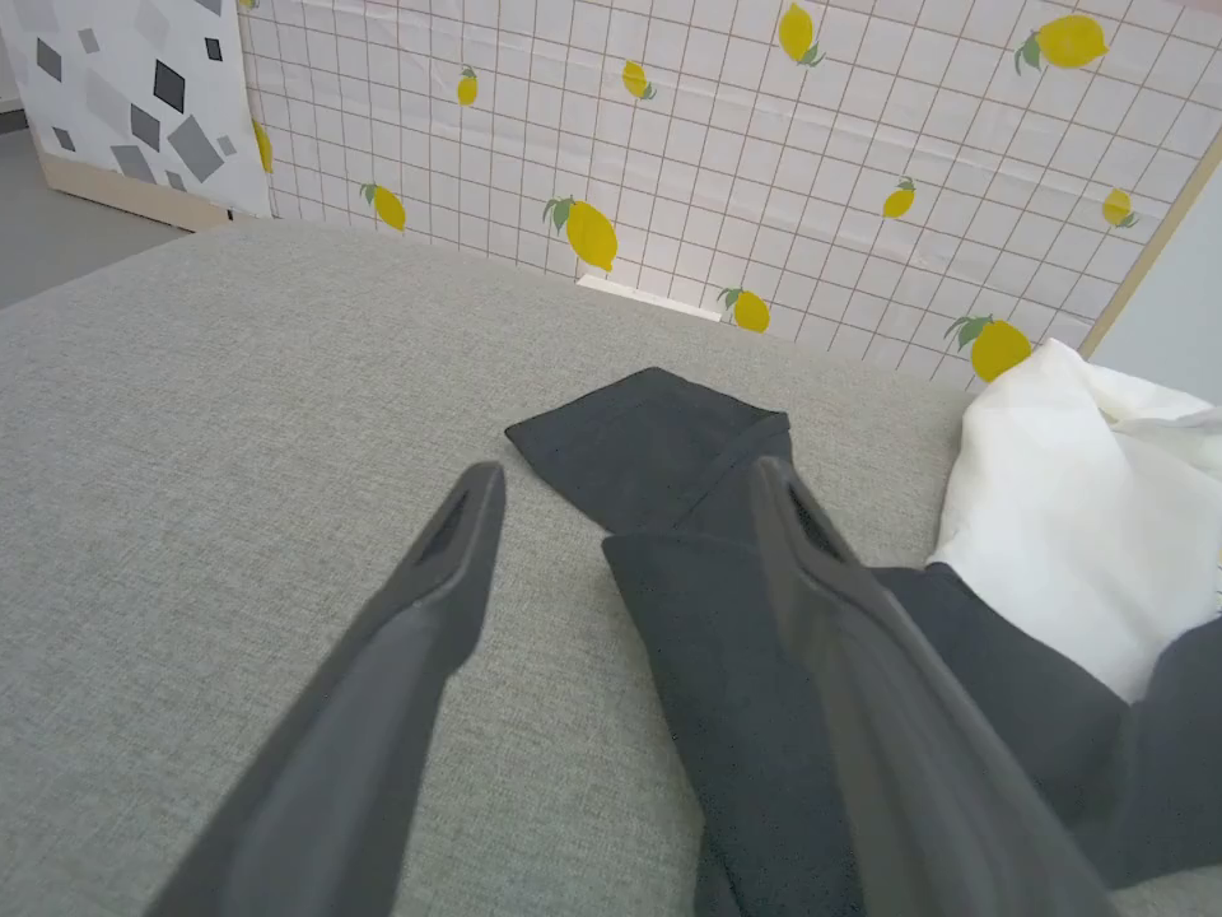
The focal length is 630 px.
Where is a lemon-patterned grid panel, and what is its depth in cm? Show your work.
Pixel: (746, 153)
Opposite edges: (271, 191), (1184, 191)
Span in the image = 1184 − 271 = 913 px
True span ≈ 121.2 cm
Depth = focal length × true span ÷ span in the image = 630 × 121.2 ÷ 913 = 83.6 cm
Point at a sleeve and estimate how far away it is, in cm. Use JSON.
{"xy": [670, 447], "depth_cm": 27.9}
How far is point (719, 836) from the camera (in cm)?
15.7
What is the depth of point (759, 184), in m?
0.781
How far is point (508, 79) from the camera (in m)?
0.801
